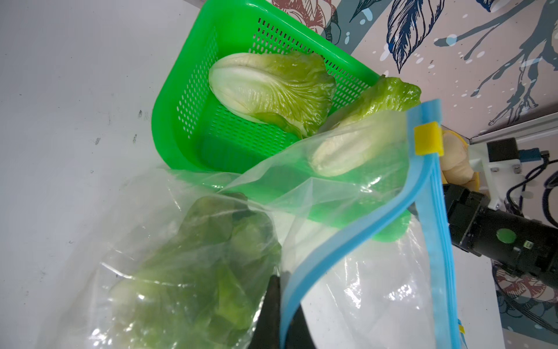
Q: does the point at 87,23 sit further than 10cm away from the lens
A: yes
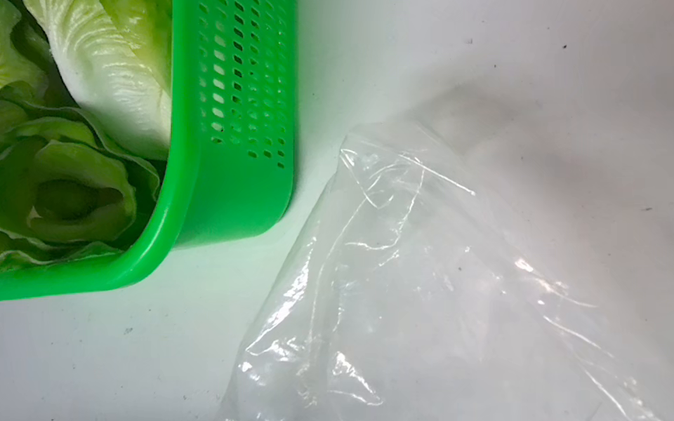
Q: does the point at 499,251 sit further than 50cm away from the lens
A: no
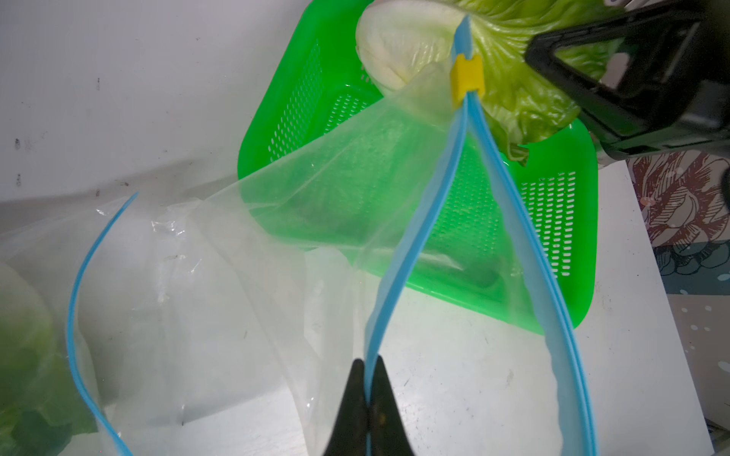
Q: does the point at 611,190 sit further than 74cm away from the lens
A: no
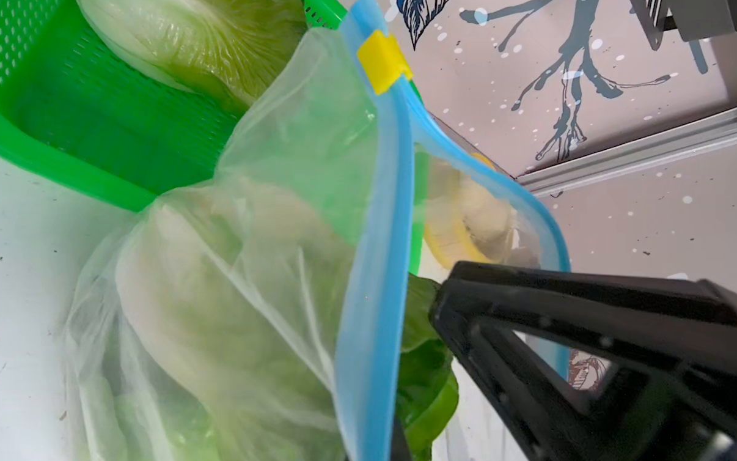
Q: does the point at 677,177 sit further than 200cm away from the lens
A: no
